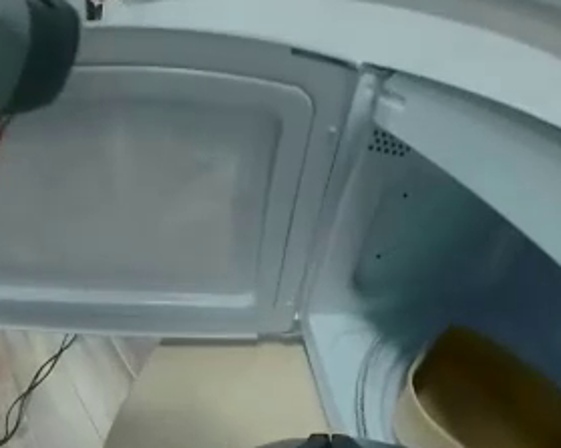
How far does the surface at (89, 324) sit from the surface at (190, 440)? roughly 5.2 inches
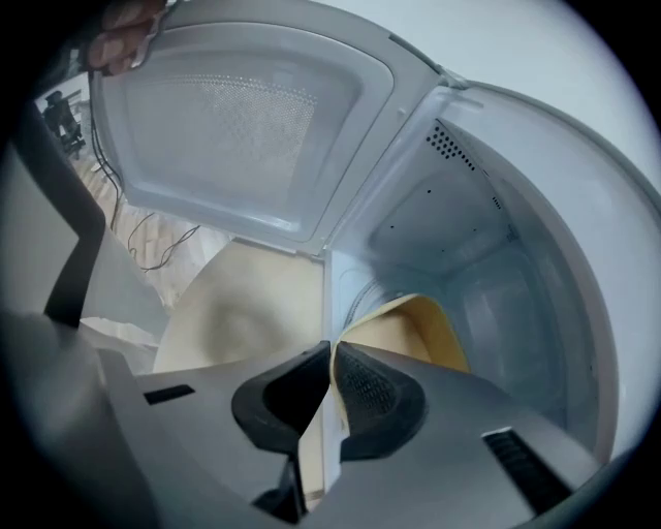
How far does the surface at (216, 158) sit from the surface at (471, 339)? roughly 17.8 inches
